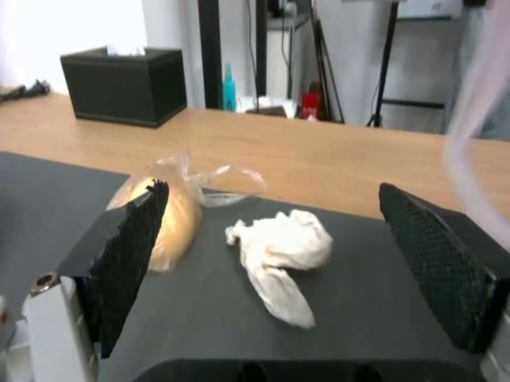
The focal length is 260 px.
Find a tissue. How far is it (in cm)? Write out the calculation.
Pixel: (281, 249)
Edges: (253, 286), (332, 240)
Apparent size = sqrt((332 - 253)^2 + (286 - 240)^2) = 91 px
Actual size ≈ 7.2 cm
Distance = focal length * actual size / apparent size = 260 * 7.2 / 91 = 20.6 cm
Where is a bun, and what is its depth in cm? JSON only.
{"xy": [175, 217], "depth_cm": 23.5}
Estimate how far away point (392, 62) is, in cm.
227.4
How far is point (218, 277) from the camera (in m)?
0.229
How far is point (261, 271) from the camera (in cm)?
20.2
